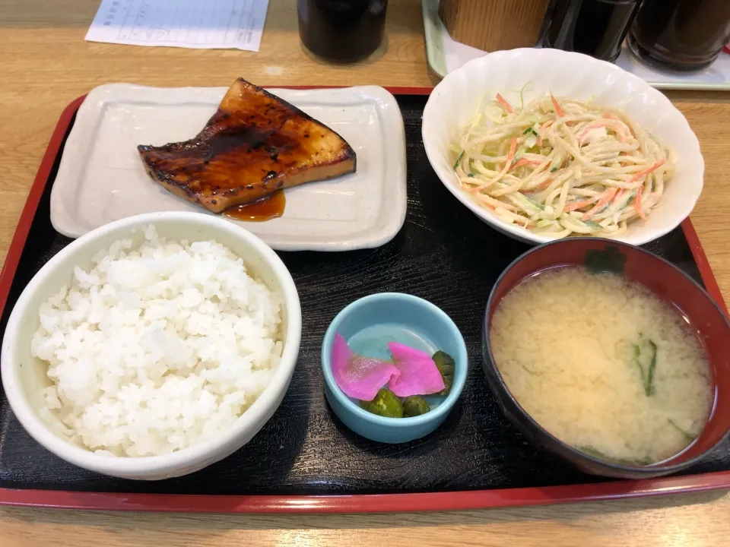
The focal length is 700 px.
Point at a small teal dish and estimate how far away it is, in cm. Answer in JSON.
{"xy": [373, 341], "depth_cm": 34.4}
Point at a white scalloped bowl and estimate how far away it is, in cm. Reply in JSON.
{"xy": [570, 85], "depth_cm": 43.0}
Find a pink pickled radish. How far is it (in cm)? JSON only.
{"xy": [360, 371], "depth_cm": 31.9}
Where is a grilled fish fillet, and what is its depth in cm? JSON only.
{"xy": [248, 153], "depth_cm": 40.7}
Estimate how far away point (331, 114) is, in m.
0.440
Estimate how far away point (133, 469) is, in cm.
26.4
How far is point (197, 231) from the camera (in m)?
0.326
